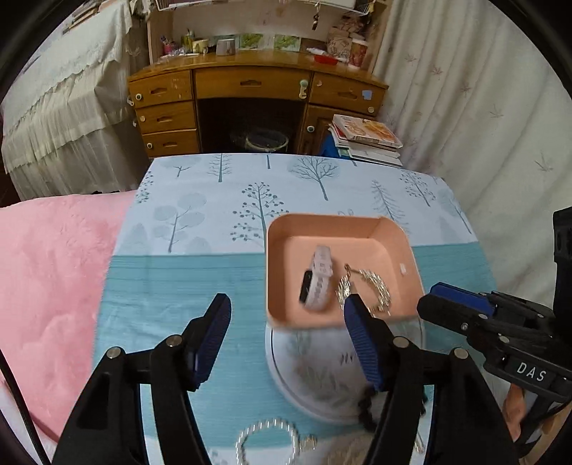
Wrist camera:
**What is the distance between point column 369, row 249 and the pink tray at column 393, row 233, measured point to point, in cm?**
4.3 cm

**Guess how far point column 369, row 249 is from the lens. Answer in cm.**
29.3 cm

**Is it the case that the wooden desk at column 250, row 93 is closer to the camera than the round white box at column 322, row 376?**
no

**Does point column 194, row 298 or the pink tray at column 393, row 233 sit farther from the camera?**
the pink tray at column 393, row 233

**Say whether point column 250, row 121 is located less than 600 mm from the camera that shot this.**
no

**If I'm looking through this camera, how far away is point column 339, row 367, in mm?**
206 mm

